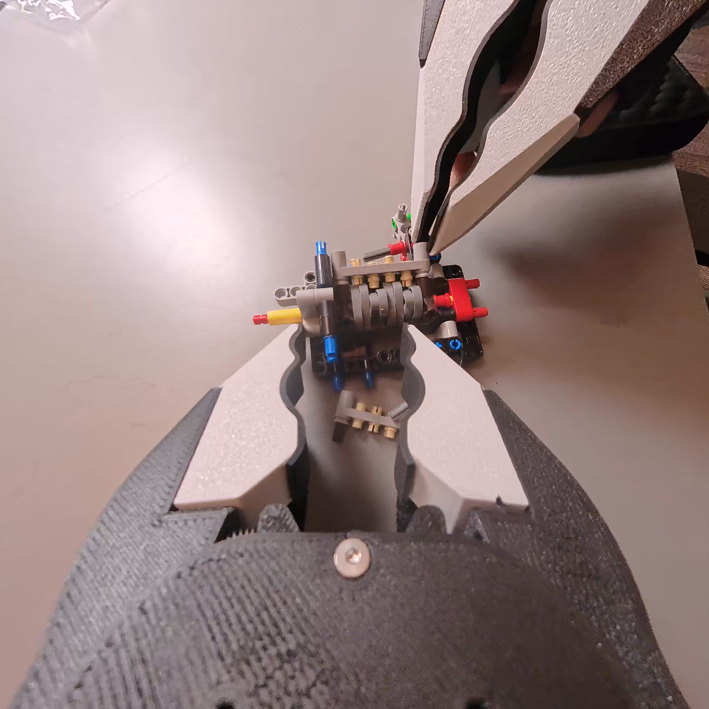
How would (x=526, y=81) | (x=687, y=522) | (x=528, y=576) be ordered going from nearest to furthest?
(x=528, y=576) < (x=526, y=81) < (x=687, y=522)

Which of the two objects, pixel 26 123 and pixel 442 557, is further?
pixel 26 123

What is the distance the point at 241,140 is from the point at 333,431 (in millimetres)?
217

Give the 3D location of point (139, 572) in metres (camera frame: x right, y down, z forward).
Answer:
(-0.037, 0.038, 0.051)

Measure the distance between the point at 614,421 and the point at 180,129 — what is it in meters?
0.335

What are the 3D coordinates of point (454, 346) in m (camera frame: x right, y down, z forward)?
(0.047, -0.004, 0.140)

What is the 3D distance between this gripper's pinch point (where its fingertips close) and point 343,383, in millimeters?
30

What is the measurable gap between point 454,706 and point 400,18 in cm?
42.5

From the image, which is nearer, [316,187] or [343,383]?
[343,383]

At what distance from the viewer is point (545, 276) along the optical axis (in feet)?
0.596

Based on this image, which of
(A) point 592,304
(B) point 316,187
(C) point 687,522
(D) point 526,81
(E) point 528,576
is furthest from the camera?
(B) point 316,187

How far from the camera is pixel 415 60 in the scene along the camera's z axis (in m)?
0.252

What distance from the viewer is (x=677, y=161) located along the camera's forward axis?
1238 mm

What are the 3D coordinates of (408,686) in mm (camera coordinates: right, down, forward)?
(7, 42, 38)

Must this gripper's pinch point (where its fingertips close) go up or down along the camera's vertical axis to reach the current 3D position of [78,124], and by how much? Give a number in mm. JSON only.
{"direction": "up", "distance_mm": 152}

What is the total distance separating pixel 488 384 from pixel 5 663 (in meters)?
0.234

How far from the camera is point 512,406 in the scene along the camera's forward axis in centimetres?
15.4

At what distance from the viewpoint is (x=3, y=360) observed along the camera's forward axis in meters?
0.155

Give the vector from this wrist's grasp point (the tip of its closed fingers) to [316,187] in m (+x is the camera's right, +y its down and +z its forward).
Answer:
(-0.026, -0.099, 0.050)

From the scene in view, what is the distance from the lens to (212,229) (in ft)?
0.618

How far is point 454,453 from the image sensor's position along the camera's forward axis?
0.073 m

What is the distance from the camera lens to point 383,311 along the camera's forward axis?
0.138 meters

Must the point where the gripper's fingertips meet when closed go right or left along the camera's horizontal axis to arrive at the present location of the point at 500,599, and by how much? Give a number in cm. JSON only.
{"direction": "right", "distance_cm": 2.2}

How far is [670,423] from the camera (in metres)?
0.153

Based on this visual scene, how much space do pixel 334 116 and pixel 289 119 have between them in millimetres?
34

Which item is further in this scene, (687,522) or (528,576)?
(687,522)
